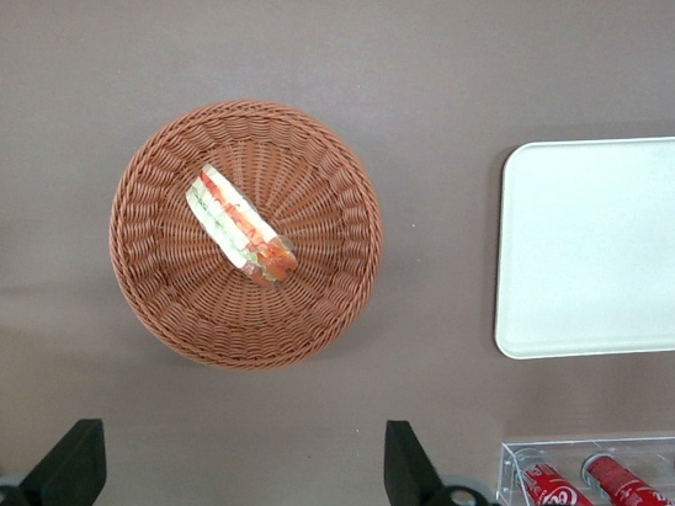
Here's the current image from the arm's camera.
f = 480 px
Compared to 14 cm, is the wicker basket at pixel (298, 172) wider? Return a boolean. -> true
